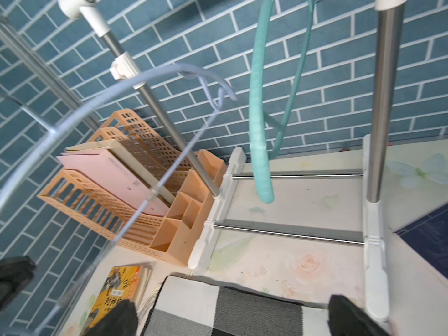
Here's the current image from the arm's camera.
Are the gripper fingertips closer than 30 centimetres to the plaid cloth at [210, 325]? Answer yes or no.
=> no
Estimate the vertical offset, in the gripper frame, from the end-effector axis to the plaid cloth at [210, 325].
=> down 34.4 centimetres
